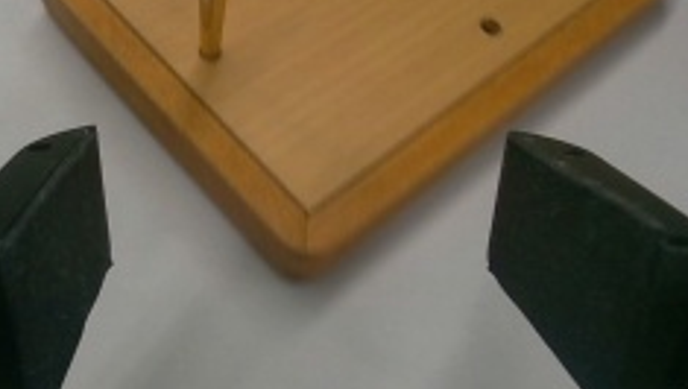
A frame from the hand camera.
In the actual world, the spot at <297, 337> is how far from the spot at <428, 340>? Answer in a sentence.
The 3D distance between the spot at <297, 337> and the spot at <428, 340> comes to 1.3 in.
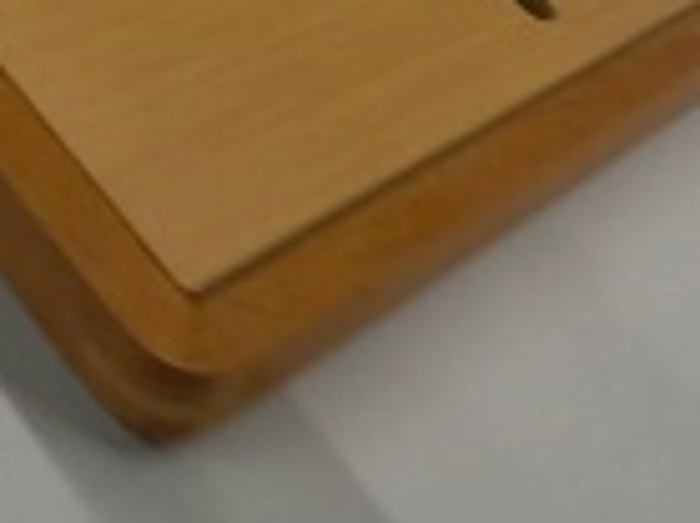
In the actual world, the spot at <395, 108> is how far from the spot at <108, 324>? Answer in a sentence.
The 3D distance between the spot at <395, 108> and the spot at <108, 324> comes to 2.0 in.
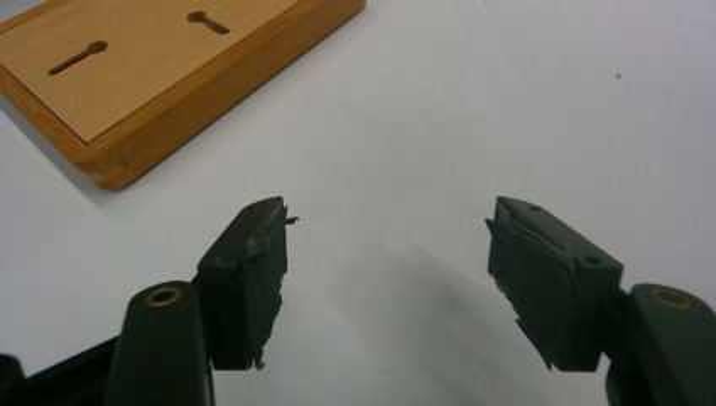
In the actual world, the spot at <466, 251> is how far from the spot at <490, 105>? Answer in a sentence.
The 3D distance between the spot at <466, 251> and the spot at <490, 105> comes to 3.0 in.
